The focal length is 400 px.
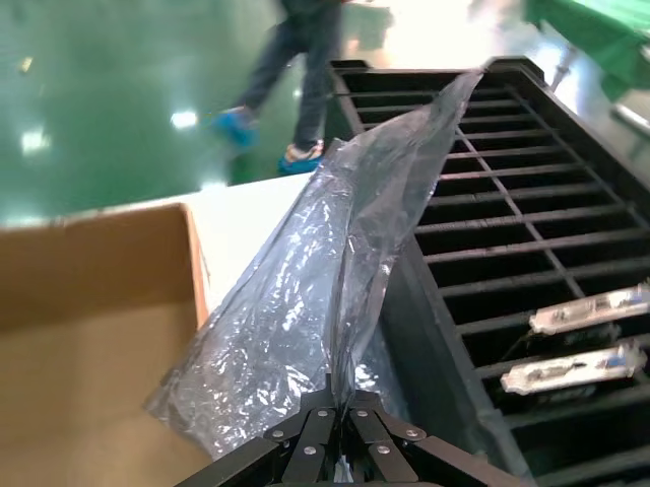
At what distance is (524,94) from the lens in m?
0.595

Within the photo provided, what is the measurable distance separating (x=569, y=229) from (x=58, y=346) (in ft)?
1.906

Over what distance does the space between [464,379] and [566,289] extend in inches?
6.59

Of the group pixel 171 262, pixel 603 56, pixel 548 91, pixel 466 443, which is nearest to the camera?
pixel 466 443

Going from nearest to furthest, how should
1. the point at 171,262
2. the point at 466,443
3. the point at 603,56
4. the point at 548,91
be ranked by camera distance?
the point at 466,443 → the point at 171,262 → the point at 548,91 → the point at 603,56

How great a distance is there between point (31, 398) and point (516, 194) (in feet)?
1.837

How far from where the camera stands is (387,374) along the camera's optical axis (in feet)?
1.437

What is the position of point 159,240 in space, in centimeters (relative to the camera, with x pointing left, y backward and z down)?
(15.6, -38.2, -0.1)

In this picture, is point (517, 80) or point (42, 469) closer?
point (42, 469)

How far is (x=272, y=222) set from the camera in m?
0.584

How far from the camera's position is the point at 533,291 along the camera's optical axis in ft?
1.259

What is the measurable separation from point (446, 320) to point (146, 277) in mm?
304

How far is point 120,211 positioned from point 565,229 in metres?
0.462

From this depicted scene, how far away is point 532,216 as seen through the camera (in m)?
0.435

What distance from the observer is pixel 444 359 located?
32.2 centimetres

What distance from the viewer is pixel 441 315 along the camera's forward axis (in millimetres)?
333

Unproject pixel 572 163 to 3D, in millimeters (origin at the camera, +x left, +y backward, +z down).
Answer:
(-323, -510, -100)

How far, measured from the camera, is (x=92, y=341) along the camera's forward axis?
1.436 ft

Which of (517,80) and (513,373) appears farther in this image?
(517,80)

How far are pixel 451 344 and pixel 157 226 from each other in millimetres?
277

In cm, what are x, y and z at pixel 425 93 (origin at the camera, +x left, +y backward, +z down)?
(-15.3, -59.1, -22.0)

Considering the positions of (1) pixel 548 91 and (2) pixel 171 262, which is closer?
(2) pixel 171 262

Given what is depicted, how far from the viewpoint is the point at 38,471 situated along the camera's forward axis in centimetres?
35.6
